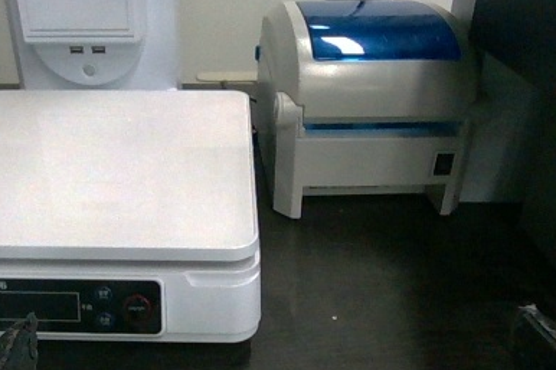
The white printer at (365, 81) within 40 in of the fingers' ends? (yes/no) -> Yes.
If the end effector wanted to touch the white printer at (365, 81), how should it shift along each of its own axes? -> Right: 4.3 in, down: 3.2 in and forward: 15.5 in.
